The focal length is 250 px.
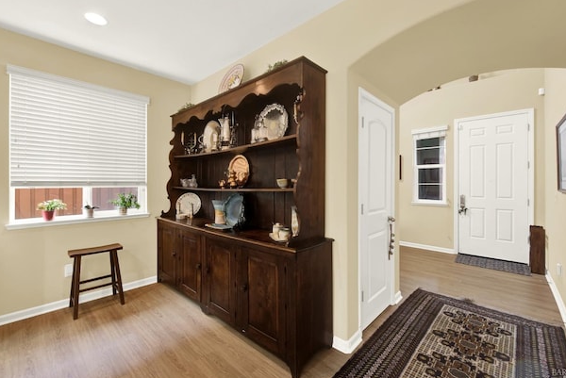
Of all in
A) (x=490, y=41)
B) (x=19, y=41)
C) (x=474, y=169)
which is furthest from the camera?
(x=474, y=169)

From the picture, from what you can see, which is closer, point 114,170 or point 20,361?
point 20,361

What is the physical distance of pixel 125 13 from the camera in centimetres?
214

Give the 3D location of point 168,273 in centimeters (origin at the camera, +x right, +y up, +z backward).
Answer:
(-142, -105, -317)

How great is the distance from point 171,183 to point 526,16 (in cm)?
358

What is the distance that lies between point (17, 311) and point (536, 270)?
6298 mm

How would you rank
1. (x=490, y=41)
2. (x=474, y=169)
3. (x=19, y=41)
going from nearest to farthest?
(x=490, y=41)
(x=19, y=41)
(x=474, y=169)

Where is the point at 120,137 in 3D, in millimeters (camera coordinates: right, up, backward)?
(-2000, 640, -3112)

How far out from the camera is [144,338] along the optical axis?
7.19ft

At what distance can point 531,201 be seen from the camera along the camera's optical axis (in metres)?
3.93

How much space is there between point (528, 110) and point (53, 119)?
21.0ft

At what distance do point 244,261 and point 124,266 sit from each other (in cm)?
200

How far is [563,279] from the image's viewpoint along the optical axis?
2.61m

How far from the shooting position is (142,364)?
1.89 meters

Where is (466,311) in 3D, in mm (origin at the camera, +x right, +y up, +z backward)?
(1859, -1241, -2598)

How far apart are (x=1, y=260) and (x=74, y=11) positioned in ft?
7.77

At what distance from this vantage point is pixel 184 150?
11.2 feet

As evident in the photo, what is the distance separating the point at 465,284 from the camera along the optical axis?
3.31m

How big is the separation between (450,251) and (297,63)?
181 inches

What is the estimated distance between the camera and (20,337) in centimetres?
221

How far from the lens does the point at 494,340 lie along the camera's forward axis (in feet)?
6.97
